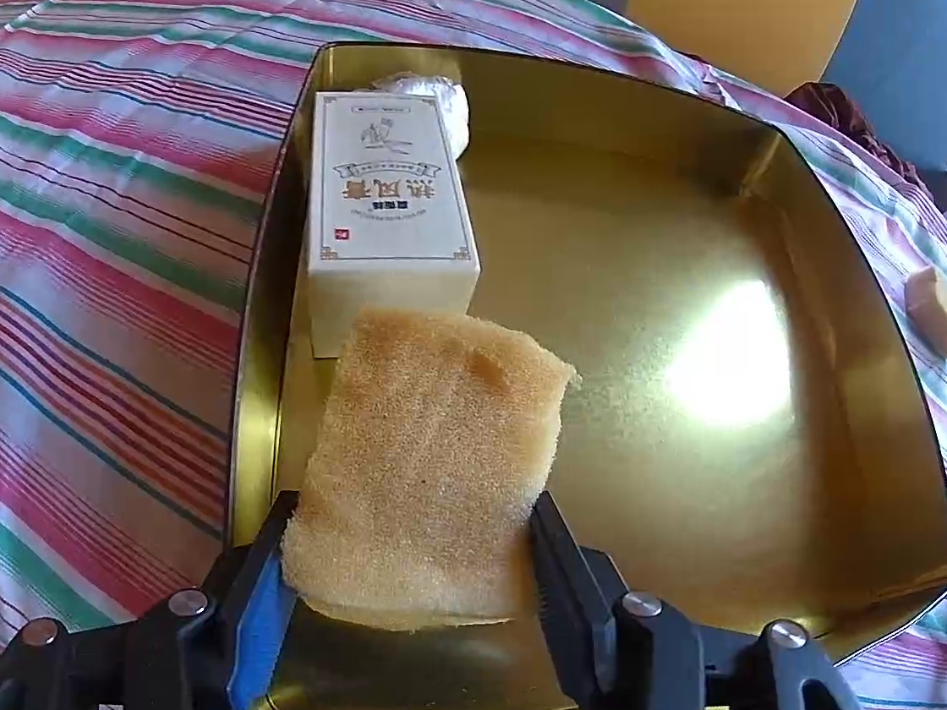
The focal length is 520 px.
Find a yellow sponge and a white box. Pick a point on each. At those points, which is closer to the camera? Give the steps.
Yellow sponge: pixel (440, 424), depth ≈ 11.2 cm
White box: pixel (389, 226), depth ≈ 15.5 cm
Depths: 11.2 < 15.5
Closer to the camera: yellow sponge
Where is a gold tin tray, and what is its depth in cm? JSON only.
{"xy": [751, 455], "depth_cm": 18.9}
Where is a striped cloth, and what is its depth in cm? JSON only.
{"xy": [27, 226], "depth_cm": 21.0}
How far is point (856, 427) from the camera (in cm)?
19.2
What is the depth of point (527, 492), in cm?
10.8
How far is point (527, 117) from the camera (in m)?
0.248
